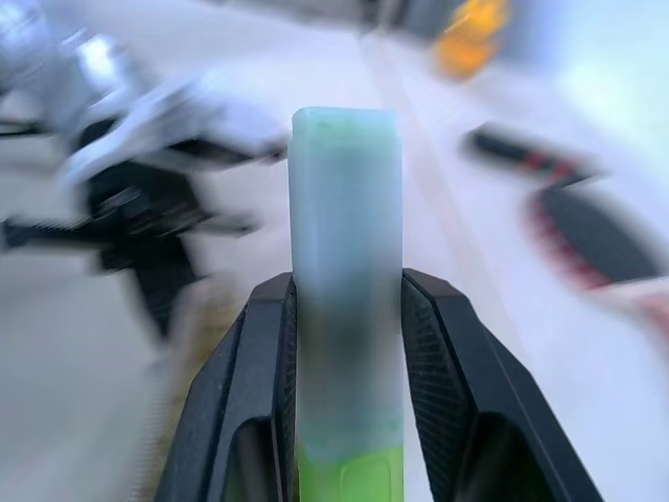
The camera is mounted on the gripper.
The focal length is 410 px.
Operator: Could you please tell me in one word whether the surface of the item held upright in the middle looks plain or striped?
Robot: Plain
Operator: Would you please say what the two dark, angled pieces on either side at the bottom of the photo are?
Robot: Gripper fingers
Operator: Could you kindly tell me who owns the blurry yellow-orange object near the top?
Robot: Can't tell from the photo
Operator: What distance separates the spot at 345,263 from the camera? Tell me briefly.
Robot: 9.1 centimetres.
